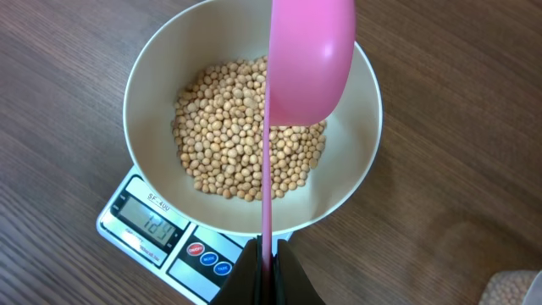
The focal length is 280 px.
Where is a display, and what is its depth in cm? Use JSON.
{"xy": [147, 220], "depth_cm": 24.0}
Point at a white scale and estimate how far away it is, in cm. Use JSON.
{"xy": [189, 254], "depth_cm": 23.6}
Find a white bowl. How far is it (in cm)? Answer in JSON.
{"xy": [217, 33], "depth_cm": 21.4}
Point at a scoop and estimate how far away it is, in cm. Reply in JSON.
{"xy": [313, 24], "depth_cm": 9.7}
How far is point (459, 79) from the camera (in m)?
0.304
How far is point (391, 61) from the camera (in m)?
0.305
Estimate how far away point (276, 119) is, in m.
0.117
